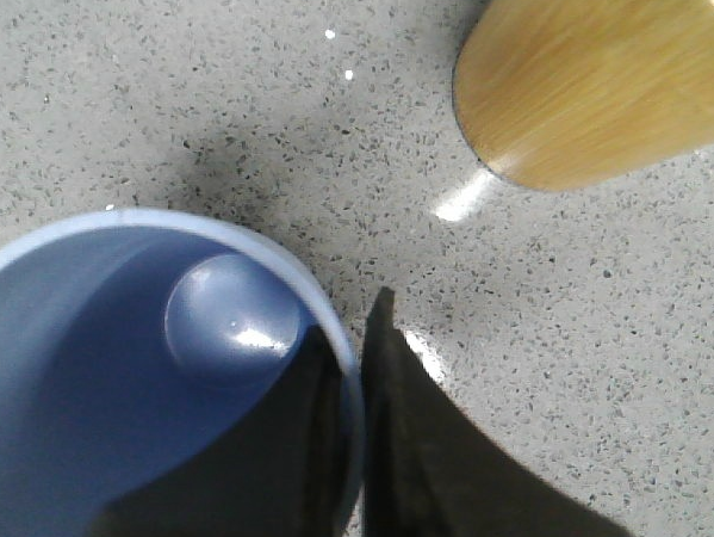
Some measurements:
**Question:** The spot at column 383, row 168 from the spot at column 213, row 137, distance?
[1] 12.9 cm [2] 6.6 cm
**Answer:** 2

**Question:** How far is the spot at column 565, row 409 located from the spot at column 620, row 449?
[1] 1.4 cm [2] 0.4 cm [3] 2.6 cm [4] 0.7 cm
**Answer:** 3

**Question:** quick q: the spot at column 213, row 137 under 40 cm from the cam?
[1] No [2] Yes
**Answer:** 2

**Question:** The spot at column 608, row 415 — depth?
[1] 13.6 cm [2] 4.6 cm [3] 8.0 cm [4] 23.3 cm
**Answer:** 4

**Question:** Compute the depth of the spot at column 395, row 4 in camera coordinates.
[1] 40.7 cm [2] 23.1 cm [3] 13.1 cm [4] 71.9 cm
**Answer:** 2

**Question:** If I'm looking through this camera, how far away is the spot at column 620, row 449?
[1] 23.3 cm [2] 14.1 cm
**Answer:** 1

